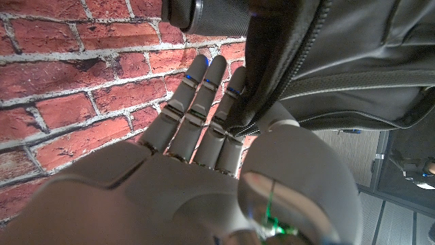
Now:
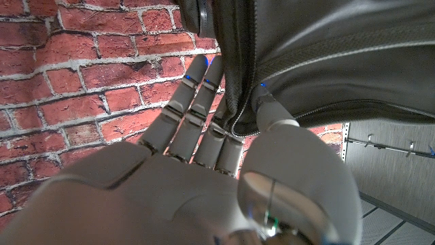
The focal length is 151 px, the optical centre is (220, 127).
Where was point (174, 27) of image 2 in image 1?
[132, 15]
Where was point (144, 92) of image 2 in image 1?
[98, 98]
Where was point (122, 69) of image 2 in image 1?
[60, 69]
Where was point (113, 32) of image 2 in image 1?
[38, 15]
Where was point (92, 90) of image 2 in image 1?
[13, 102]
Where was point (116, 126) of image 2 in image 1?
[61, 148]
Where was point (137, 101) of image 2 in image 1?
[90, 111]
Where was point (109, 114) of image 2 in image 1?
[47, 133]
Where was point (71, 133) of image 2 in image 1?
out of view
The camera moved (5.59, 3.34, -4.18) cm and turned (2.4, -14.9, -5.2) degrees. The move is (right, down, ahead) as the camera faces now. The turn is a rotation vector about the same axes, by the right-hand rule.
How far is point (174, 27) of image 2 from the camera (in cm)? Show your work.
Match in image 1: (132, 15)
Lens distortion: small, but non-square pixels can throw off triangulation
Estimated depth ≈ 50.0 cm
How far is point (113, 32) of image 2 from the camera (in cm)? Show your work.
Match in image 1: (38, 15)
Lens distortion: small, but non-square pixels can throw off triangulation
Estimated depth ≈ 43.7 cm
